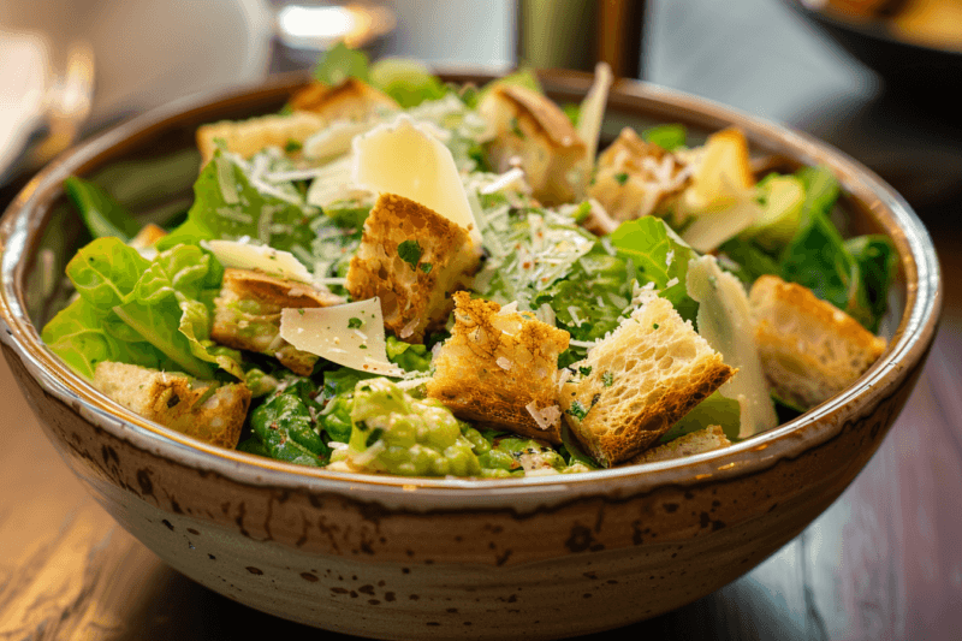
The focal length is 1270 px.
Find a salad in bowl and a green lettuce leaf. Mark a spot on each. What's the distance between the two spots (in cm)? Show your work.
Salad in bowl: at (474, 288), depth ≈ 29.5 cm
Green lettuce leaf: at (243, 211), depth ≈ 32.1 cm
Difference across the image ≈ 6.2 cm
Depth difference = 32.1 − 29.5 = 2.6 cm
Straight-line distance = √(difference across the image² + depth difference²) = √(6.2² + 2.6²) = 6.7 cm
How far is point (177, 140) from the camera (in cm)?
37.5
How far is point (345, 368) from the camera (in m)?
0.28
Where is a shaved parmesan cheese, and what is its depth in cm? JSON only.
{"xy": [731, 340], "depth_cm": 29.1}
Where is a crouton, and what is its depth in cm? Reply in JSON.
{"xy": [640, 383], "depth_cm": 26.6}
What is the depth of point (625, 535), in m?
0.23
